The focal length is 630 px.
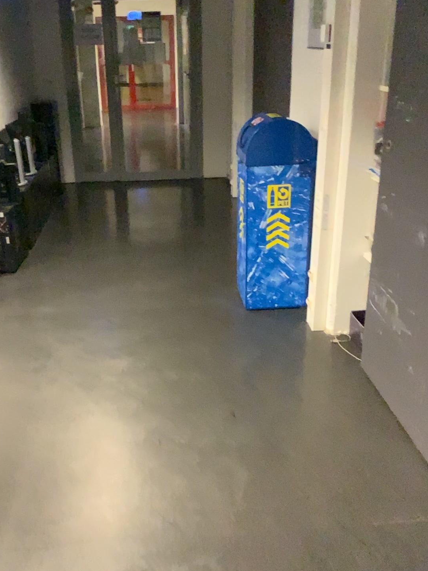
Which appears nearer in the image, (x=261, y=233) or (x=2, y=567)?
(x=2, y=567)

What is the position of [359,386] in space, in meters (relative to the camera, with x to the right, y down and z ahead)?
(0.67, 0.46, 2.93)

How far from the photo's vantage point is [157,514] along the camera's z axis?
212 cm

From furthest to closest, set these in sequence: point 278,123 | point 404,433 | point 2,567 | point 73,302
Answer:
point 73,302, point 278,123, point 404,433, point 2,567

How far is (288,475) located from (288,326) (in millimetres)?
1335

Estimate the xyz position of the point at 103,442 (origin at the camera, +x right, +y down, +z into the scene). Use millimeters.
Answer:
(-442, 628, 2500)

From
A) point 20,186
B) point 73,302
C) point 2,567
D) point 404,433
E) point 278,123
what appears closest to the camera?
point 2,567

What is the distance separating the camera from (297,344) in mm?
3331

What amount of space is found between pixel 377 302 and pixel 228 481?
1061 millimetres

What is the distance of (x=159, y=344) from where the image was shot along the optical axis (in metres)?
3.32

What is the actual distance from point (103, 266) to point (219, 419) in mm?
2111

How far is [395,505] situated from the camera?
7.09ft

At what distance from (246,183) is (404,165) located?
47.1 inches

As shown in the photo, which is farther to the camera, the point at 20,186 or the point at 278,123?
the point at 20,186

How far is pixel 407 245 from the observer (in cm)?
245

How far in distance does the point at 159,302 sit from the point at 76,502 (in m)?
1.82

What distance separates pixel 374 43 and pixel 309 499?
1844 millimetres

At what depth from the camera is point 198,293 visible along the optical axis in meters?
3.99

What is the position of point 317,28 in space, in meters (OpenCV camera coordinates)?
(0.57, -1.42, 3.56)

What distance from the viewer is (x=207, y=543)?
1991 mm

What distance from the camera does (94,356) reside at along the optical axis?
319cm

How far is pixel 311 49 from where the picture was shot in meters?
3.70
